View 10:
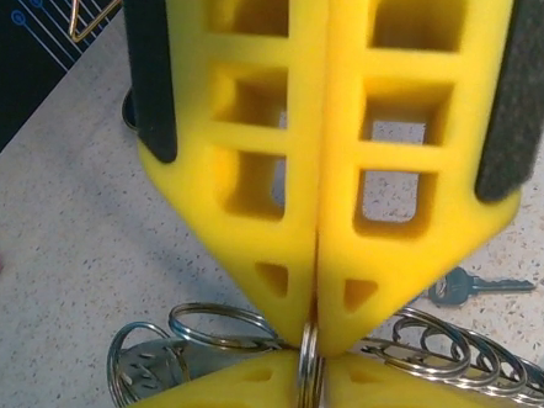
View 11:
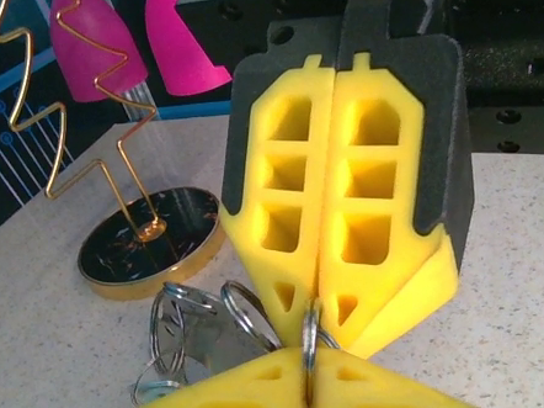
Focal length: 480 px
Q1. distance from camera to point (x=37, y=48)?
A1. From the viewpoint of this photo, point (x=37, y=48) is 0.705m away.

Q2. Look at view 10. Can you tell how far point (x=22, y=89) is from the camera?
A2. From where the picture was taken, point (x=22, y=89) is about 0.619m away.

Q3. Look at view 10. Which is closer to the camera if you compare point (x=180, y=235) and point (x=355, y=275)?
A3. Of point (x=180, y=235) and point (x=355, y=275), the one in front from the camera's view is point (x=355, y=275).

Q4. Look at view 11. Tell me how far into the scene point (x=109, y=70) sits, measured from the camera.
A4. From the lens, point (x=109, y=70) is about 0.482m away.

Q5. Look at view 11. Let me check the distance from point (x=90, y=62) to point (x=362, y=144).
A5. The straight-line distance between point (x=90, y=62) and point (x=362, y=144) is 0.453m.

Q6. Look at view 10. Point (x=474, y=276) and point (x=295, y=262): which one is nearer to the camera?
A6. The nearer to the camera, of point (x=474, y=276) and point (x=295, y=262), is point (x=295, y=262).

